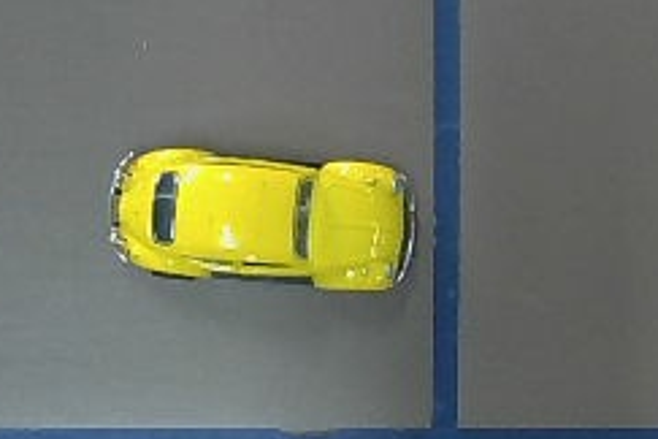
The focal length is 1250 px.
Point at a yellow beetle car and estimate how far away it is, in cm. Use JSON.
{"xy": [196, 212], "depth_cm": 45.2}
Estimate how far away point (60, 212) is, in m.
0.486
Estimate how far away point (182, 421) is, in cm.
49.2
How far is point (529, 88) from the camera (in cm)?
48.6
